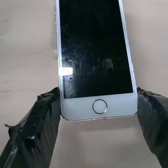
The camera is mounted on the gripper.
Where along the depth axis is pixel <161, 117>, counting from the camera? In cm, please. 6.6
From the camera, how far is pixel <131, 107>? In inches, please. 3.7
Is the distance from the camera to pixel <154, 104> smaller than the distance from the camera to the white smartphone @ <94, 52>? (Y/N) Y
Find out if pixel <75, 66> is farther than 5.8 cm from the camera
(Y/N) Y
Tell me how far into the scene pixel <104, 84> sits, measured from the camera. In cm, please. 9.7
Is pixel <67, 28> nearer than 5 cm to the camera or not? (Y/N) N
